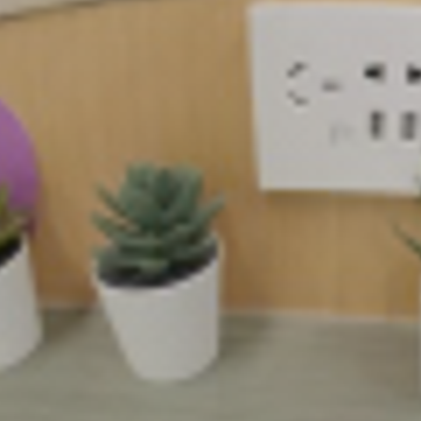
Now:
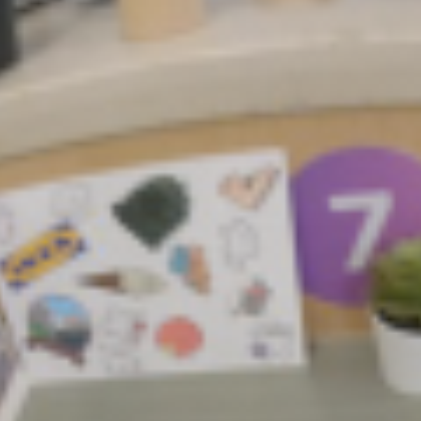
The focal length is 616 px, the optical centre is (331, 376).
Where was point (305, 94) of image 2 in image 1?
out of view
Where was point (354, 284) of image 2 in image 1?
out of view
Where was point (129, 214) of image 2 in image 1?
out of view
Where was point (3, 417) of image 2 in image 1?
out of view
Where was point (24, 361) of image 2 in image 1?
out of view
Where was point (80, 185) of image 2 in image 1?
out of view
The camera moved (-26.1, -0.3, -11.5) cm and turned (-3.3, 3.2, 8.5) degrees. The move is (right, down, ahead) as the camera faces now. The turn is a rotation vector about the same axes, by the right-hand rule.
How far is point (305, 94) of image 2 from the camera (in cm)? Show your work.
In image 1: out of view, so can't triangulate
Depth ≈ 31.3 cm
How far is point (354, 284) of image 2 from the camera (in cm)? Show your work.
In image 1: out of view, so can't triangulate
Depth ≈ 40.8 cm
